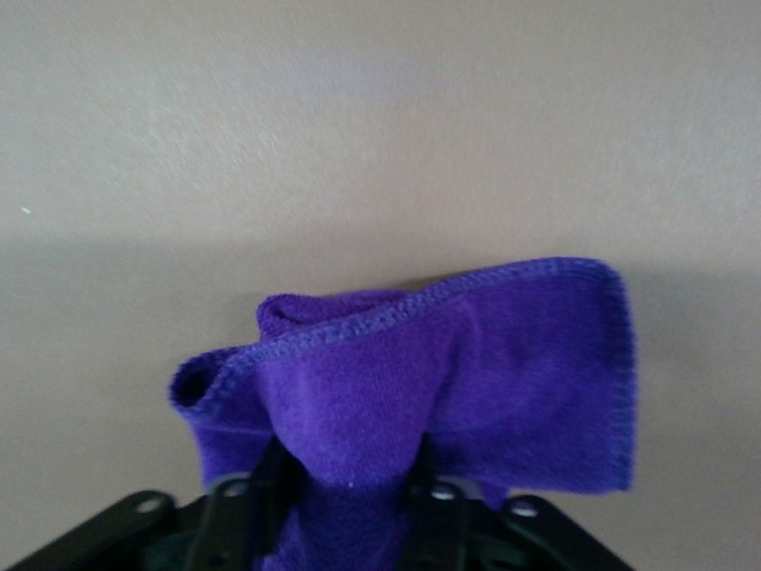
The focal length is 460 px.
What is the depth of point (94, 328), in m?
0.158
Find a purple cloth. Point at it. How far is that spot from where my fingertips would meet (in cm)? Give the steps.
Where the fingertips would meet: pixel (353, 454), depth ≈ 16.4 cm
Purple cloth: pixel (505, 362), depth ≈ 14.4 cm
Forward = object depth - fingertip depth = 14.4 - 16.4 = -2.0 cm
Right of the fingertips ≈ 4.9 cm
Down from the fingertips ≈ -3.6 cm
Distance = sqrt(forward^2 + right^2 + down^2) = sqrt((-2.0)^2 + 4.9^2 + (-3.6)^2) = 6.4 cm
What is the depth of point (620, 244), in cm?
14.4
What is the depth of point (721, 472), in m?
0.153
